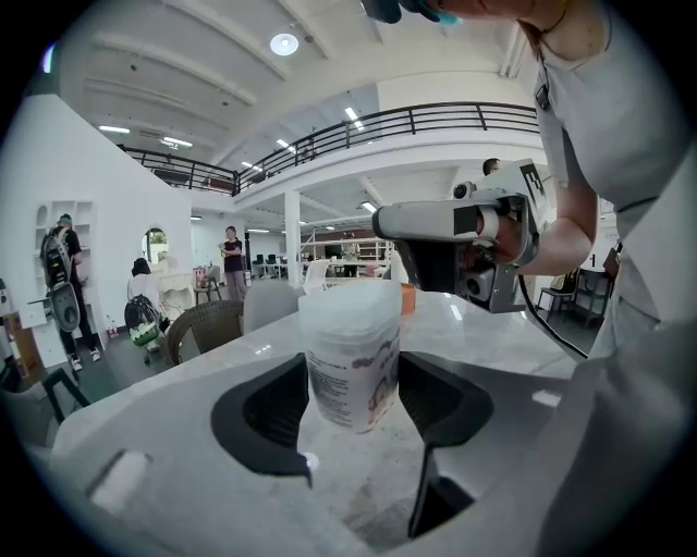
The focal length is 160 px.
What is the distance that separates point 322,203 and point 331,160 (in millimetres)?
2283

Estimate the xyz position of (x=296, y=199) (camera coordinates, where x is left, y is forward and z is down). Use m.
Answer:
(1.189, 3.305, -1.627)

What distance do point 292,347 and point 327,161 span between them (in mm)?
3274

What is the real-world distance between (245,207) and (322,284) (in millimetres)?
3491

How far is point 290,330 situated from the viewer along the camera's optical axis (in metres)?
0.381

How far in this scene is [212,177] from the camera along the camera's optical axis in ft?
11.174

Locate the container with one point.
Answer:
(352, 354)

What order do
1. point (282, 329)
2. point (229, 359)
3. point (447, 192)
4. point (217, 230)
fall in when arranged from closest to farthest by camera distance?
point (229, 359), point (282, 329), point (447, 192), point (217, 230)

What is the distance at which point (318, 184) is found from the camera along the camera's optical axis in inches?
117.86

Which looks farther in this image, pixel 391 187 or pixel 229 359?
pixel 391 187

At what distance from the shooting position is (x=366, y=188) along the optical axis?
3.540 metres

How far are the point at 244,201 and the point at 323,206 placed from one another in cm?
233.1

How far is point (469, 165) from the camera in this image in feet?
6.838

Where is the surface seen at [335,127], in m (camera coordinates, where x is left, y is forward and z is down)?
(0.326, 2.761, -3.065)

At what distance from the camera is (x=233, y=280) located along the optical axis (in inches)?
100.36

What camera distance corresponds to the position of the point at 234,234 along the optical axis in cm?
246.3

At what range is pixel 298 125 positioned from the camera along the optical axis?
15.450 feet

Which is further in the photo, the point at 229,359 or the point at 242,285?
the point at 242,285
